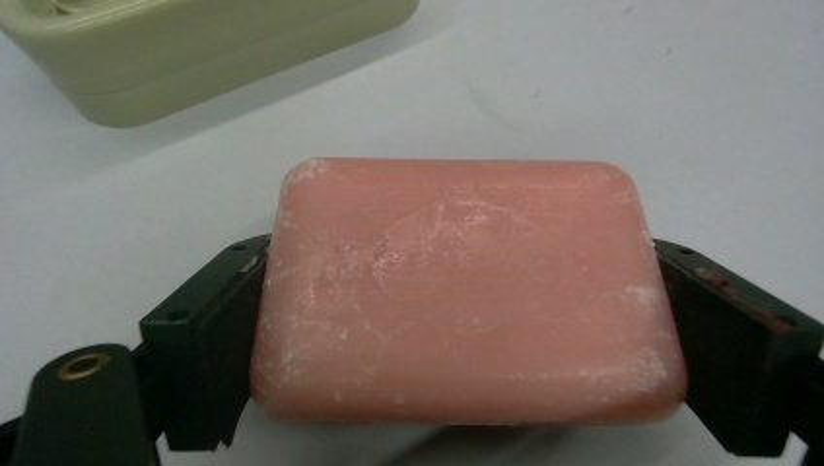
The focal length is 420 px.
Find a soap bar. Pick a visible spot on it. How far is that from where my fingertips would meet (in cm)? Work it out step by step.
Where the fingertips would meet: pixel (448, 261), depth ≈ 11.4 cm
Soap bar: pixel (465, 307), depth ≈ 6.7 cm
Ahead = object depth - fingertip depth = 6.7 - 11.4 = -4.7 cm
Right of the fingertips ≈ -0.1 cm
Down from the fingertips ≈ 0.4 cm
Distance = √(ahead² + right² + down²) = √((-4.7)² + (-0.1)² + 0.4²) = 4.7 cm
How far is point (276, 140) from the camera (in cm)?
12.9
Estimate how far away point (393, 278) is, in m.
0.069
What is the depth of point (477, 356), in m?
0.064
